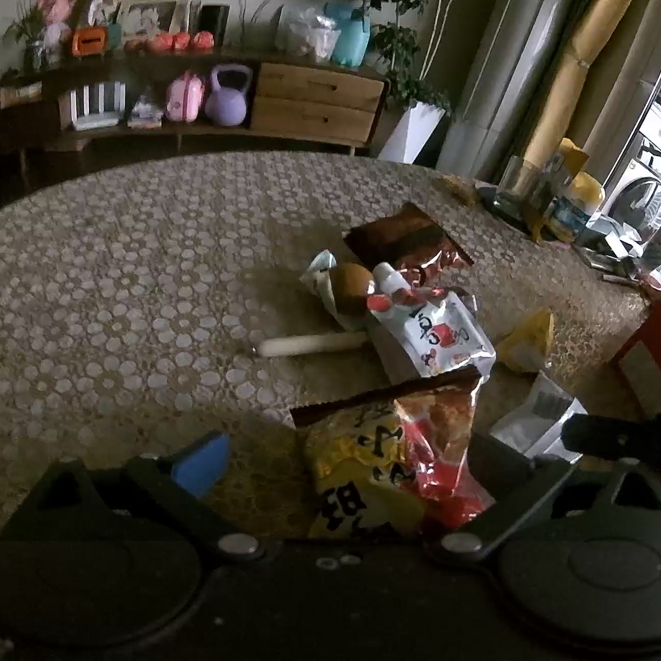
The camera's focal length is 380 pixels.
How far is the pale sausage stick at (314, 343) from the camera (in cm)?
24.2
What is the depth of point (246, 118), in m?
1.29
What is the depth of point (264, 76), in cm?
112.3
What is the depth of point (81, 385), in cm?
18.2
